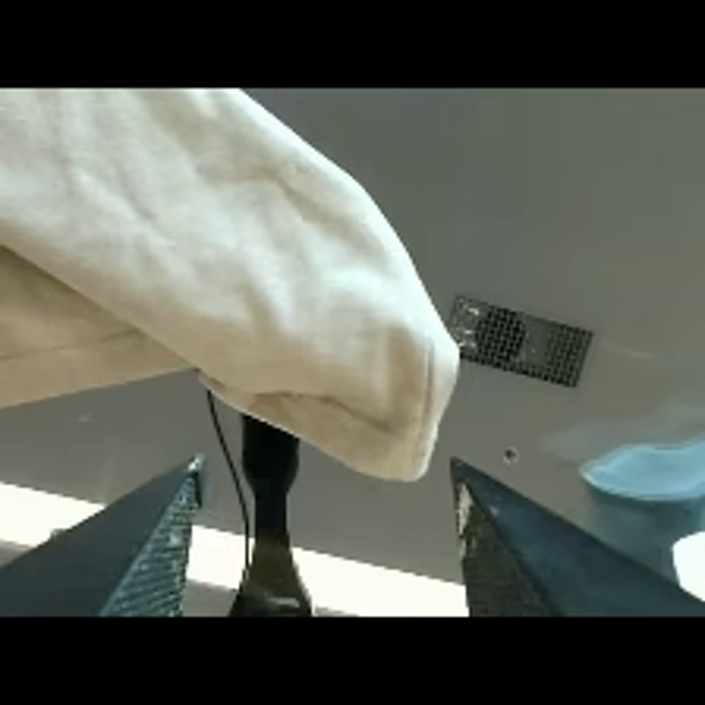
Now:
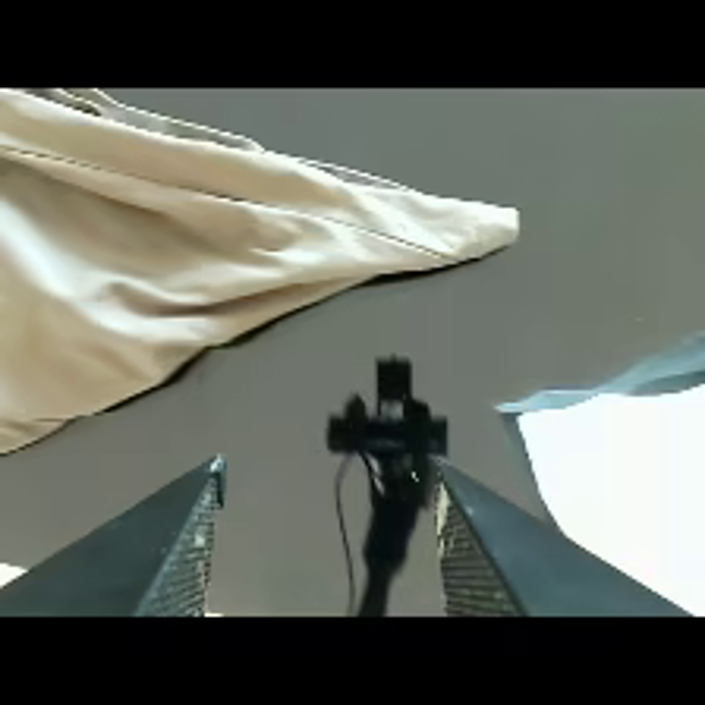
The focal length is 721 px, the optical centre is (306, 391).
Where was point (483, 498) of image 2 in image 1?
on the gripper
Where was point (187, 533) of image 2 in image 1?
on the gripper
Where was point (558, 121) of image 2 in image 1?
out of view
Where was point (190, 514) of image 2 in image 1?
on the gripper
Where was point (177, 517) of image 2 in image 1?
on the gripper
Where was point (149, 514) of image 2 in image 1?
on the gripper
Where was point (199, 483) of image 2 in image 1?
on the gripper
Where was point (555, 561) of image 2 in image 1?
on the gripper
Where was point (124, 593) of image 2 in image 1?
on the gripper
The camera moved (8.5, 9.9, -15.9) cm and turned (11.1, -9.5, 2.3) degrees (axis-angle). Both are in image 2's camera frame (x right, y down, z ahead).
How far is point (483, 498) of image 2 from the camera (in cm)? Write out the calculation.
Same point in image 1: it moves with the camera, so can't triangulate
Estimated depth ≈ 14.4 cm
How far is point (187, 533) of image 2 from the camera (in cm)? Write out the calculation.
Same point in image 1: it moves with the camera, so can't triangulate
Estimated depth ≈ 13.8 cm
